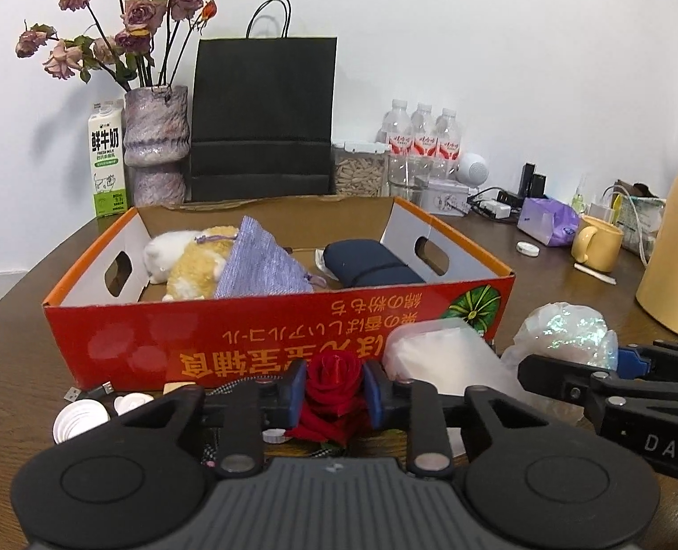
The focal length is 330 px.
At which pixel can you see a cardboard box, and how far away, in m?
(272, 337), 0.187 m

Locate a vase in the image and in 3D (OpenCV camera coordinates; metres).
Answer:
[156, 137], at (-0.315, -0.241, 0.480)

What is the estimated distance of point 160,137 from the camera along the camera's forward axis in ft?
1.59

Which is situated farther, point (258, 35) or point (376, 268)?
point (258, 35)

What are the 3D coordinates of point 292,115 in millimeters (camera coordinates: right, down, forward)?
(-80, -278, 527)

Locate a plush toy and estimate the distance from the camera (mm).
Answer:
[191,263], 249 mm

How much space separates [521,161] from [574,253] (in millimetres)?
419

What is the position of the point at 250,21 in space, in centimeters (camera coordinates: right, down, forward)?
(-17.7, -51.5, 50.8)

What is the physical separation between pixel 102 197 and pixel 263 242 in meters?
0.46

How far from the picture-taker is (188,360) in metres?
0.18

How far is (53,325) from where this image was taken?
0.468 ft

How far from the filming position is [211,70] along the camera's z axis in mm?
468

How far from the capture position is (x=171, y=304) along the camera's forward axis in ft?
0.52

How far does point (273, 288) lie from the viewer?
0.943 feet

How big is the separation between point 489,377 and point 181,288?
227 millimetres

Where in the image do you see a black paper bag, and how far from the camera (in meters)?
(262,120), 0.523 meters

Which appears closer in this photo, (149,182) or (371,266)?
(371,266)

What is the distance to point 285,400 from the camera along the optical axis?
95 mm

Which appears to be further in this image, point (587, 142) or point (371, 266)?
point (587, 142)

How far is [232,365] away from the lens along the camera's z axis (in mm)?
189

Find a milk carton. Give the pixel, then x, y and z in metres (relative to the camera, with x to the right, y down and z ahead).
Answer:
(108, 158), at (-0.439, -0.227, 0.494)

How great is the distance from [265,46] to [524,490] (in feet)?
2.06
